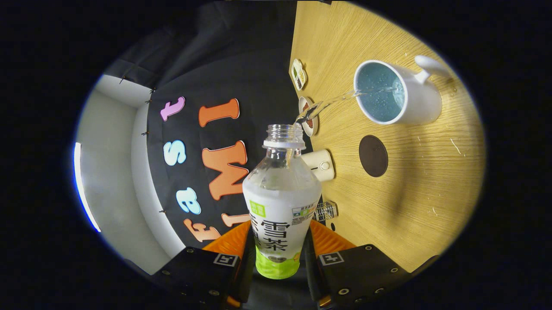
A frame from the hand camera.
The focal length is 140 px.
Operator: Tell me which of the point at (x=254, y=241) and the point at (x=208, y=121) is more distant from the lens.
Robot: point at (x=208, y=121)
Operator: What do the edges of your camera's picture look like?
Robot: Black, with strong fisheye distortion
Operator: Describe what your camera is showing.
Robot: A gripper holds a clear plastic bottle with a white and green label while water streams between the bottle and a white mug with a blue interior, with a wooden surface and colorful letters on a black backdrop behind.
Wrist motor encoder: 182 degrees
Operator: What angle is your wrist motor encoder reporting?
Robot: The wrist motor encoder reads 182 degrees.
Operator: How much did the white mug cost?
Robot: Can't tell from the photo
